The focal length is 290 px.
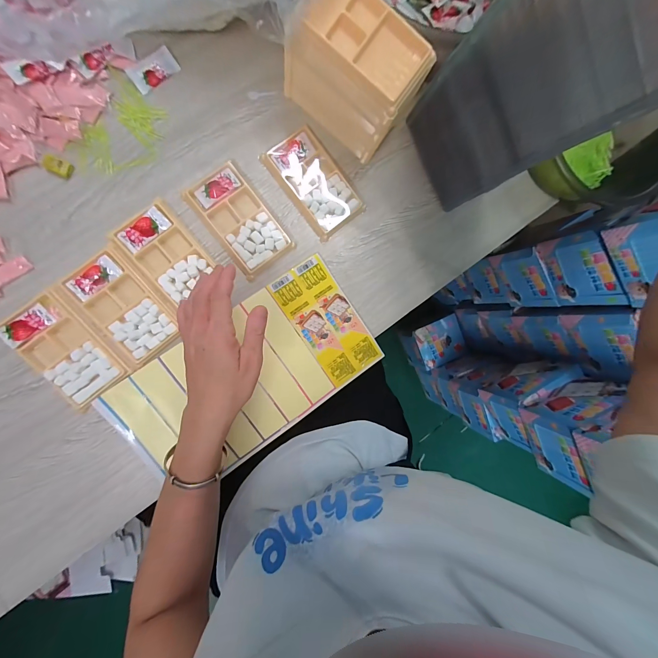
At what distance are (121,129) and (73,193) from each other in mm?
98

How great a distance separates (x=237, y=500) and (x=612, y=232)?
2.267 feet

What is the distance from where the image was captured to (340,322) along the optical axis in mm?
413

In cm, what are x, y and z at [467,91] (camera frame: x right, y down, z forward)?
(14.9, -25.5, 31.6)

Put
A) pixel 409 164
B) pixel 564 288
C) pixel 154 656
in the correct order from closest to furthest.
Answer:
pixel 154 656 → pixel 409 164 → pixel 564 288

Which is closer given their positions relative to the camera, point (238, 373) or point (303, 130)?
point (238, 373)

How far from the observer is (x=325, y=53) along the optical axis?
30.1cm

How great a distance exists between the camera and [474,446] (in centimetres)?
119.7

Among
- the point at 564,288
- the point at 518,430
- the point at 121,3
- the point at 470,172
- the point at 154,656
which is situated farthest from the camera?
the point at 518,430

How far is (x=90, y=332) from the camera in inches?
13.84

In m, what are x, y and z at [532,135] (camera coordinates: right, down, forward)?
(0.195, -0.185, 0.282)

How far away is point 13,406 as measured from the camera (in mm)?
350

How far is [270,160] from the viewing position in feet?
1.264

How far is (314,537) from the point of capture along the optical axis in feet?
0.768

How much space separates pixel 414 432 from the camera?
1142 mm

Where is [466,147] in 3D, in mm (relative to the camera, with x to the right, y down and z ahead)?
(163, -215, 349)

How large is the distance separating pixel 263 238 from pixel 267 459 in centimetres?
29.5

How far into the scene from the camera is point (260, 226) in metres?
0.383

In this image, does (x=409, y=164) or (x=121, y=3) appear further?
(x=409, y=164)

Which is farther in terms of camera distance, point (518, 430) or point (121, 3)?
point (518, 430)

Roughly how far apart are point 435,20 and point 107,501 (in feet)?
2.570

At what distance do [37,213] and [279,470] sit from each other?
0.423m

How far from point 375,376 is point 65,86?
57.5 centimetres
